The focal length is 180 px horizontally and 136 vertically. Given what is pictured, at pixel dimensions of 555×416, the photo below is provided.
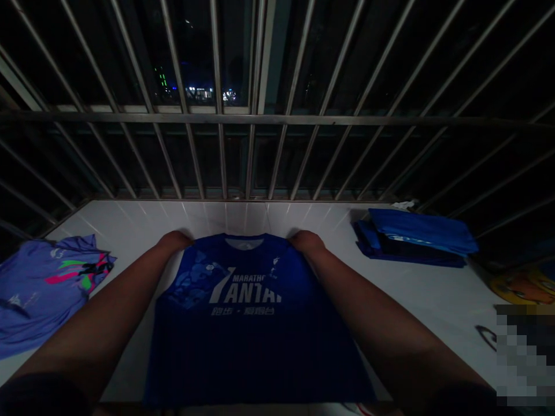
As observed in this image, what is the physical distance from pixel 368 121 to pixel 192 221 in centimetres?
89.4

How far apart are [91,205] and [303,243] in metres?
0.905

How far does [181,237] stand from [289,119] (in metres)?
0.564

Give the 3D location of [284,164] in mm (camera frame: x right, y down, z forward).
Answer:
(23, -281, 883)

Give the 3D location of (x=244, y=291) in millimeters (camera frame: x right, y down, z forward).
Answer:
(-90, 289, 471)

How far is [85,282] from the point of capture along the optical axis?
38.4 centimetres

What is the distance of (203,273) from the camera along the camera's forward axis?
0.485 meters

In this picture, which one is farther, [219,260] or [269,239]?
[269,239]

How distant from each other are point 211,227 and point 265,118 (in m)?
0.737

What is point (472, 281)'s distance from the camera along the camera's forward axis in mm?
773

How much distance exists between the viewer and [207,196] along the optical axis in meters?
0.789

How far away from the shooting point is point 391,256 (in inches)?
25.74

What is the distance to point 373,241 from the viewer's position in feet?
2.143

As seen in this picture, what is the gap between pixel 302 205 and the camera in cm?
91.2

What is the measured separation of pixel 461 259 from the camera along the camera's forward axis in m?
0.682

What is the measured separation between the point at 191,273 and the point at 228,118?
603mm

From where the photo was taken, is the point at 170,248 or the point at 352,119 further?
the point at 352,119

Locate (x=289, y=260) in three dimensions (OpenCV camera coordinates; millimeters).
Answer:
(29, 212, 582)

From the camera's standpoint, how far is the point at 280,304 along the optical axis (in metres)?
0.465

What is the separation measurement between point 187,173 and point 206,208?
25.4 centimetres

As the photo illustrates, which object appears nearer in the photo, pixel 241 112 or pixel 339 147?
pixel 241 112
